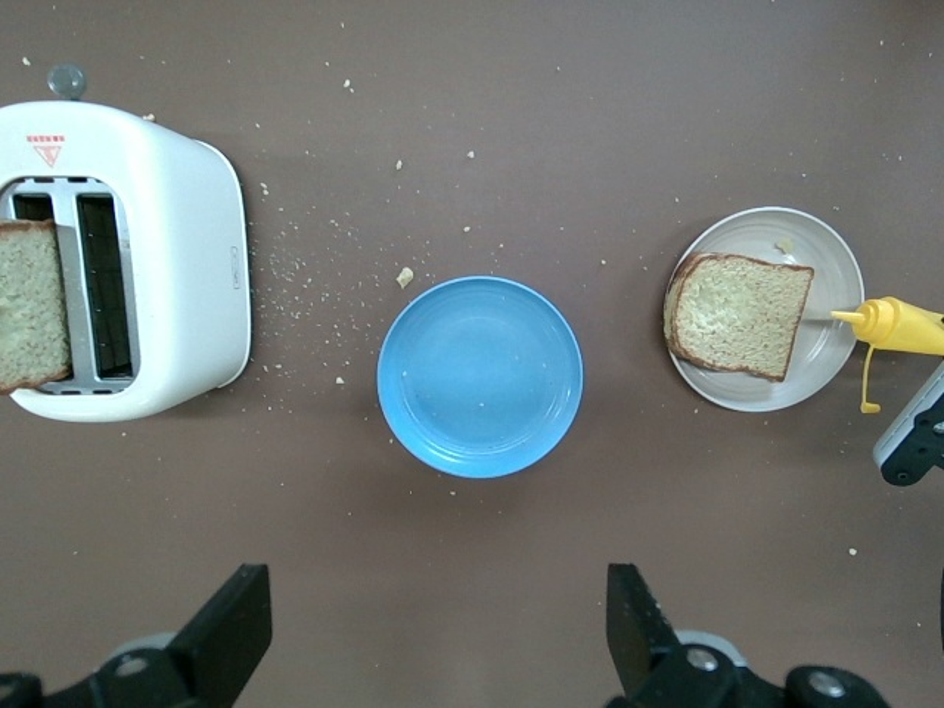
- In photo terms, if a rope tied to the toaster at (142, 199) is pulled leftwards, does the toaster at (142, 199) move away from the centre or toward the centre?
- Away from the centre.
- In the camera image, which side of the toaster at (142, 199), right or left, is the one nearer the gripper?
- Right.
